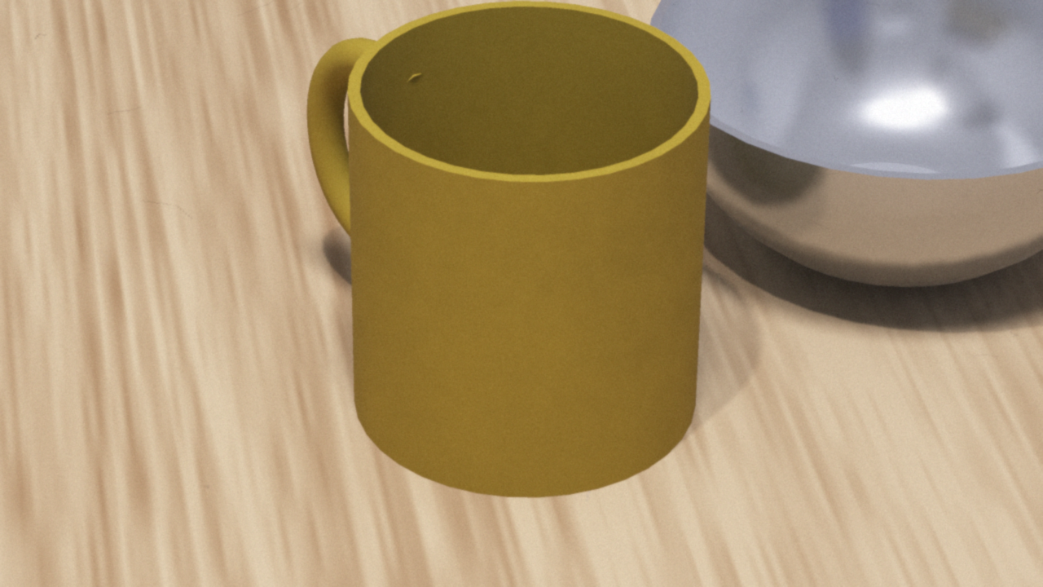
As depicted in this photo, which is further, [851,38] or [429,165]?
[851,38]

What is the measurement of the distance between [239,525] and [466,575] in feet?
0.192

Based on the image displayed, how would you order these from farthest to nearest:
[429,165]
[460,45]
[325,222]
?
[325,222], [460,45], [429,165]

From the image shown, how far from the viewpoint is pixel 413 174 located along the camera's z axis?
2.487 ft

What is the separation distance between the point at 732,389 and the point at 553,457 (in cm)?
6.7

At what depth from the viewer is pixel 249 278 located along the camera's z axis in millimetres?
879

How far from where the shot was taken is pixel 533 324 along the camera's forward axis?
77.0 cm

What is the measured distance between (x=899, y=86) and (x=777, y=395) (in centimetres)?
13.9

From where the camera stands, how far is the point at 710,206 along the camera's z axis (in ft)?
2.993

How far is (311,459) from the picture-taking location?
2.659ft

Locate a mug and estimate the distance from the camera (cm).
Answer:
(519,271), 76.2 cm

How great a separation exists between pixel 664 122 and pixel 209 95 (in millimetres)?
194

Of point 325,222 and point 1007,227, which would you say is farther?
point 325,222

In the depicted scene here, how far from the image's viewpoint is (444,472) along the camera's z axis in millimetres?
800

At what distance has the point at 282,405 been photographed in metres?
0.830

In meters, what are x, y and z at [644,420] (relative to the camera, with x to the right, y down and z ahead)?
(0.030, 0.031, 0.799)

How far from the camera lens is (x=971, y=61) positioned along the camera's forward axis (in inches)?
36.69

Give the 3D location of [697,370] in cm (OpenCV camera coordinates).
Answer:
(4.5, 2.0, 82.4)
